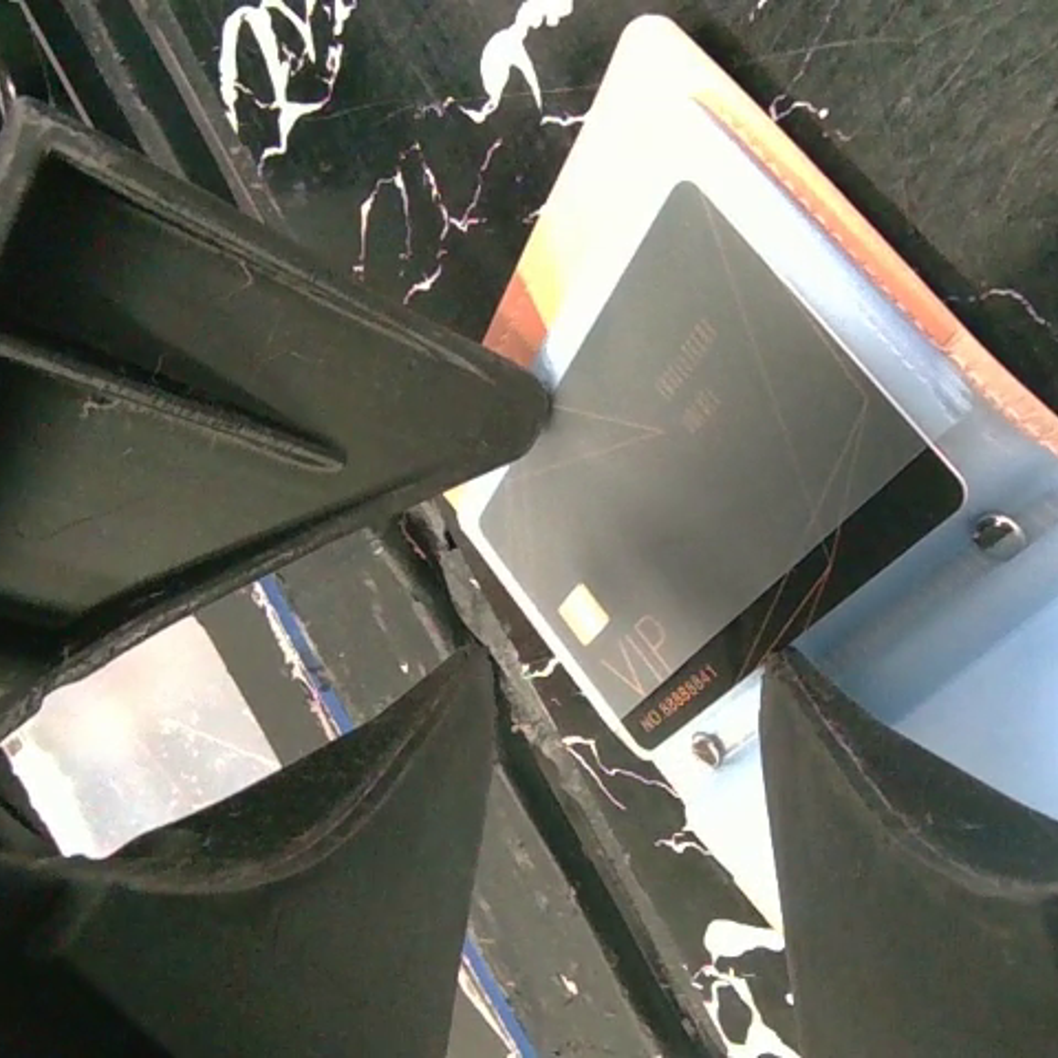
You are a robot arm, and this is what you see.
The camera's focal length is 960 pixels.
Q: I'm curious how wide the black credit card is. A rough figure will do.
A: About 0.05m
